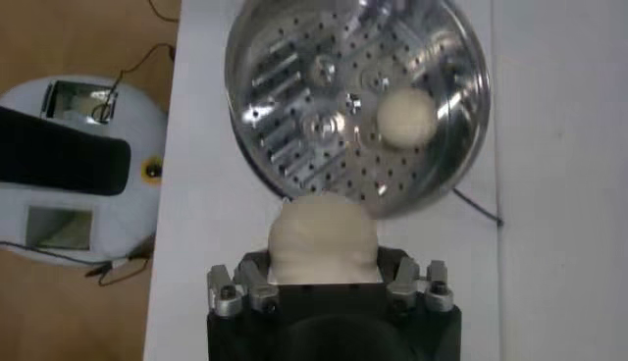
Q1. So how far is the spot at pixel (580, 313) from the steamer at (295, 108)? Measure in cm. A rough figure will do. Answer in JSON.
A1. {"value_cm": 64}

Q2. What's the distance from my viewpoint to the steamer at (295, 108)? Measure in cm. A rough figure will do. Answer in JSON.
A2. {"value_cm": 40}

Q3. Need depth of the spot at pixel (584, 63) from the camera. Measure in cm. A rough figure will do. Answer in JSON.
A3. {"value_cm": 66}

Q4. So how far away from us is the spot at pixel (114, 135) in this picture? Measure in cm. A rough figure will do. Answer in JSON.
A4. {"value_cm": 97}

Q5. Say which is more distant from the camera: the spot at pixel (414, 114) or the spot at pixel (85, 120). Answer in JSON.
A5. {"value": "spot at pixel (85, 120)"}

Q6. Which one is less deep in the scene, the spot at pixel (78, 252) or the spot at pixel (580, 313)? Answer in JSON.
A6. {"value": "spot at pixel (580, 313)"}

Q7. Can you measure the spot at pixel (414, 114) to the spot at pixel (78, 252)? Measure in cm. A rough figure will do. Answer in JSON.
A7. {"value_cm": 102}

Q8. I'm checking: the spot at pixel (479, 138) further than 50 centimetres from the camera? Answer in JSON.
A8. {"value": false}

